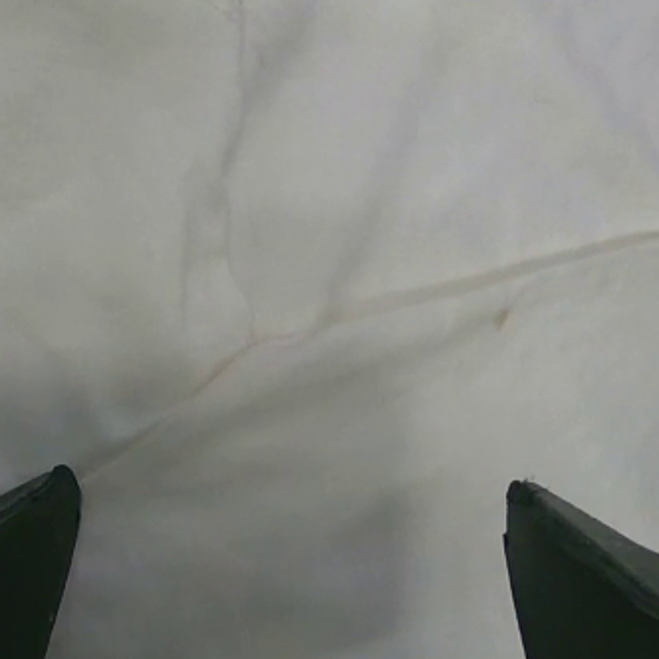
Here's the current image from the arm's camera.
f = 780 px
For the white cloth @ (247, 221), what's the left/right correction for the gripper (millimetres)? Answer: 10 millimetres to the left to line up with the white cloth @ (247, 221).
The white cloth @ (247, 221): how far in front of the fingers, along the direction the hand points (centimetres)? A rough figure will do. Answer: Approx. 6 centimetres.
